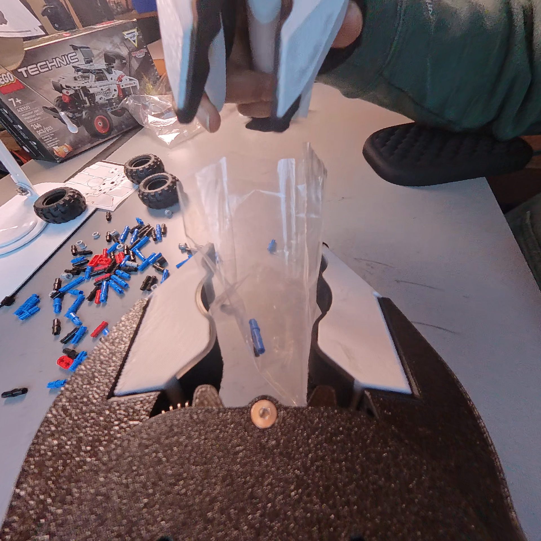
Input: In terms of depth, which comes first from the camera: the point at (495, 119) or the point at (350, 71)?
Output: The point at (350, 71).
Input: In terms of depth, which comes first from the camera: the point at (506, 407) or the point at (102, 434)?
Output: The point at (102, 434).
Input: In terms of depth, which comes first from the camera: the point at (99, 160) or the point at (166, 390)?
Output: The point at (166, 390).
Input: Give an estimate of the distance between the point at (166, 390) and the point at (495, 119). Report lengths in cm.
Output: 41.8 cm.
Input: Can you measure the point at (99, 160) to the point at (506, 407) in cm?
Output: 60.3 cm.
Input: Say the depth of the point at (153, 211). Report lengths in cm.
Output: 30.4 cm.
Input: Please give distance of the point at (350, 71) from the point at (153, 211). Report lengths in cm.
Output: 26.7 cm.
